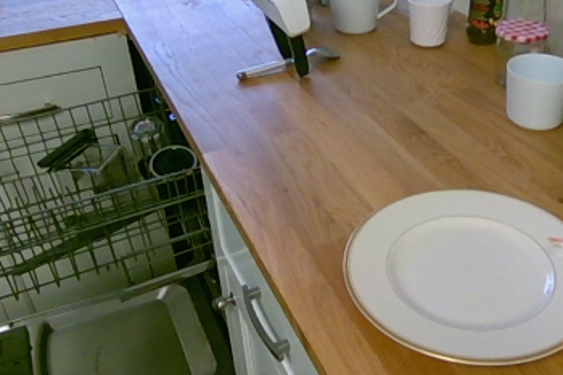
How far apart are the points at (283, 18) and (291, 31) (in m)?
0.02
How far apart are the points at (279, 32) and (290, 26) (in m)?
0.15
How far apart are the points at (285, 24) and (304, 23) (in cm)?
3.0
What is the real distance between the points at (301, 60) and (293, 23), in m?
0.10
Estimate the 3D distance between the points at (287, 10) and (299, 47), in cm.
9.3
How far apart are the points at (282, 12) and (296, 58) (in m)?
0.11
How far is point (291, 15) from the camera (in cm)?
93.1
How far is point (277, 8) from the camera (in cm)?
92.1
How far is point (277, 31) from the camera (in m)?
1.08
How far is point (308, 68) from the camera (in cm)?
104.3
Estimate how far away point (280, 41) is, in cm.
109.3
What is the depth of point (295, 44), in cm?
100.1
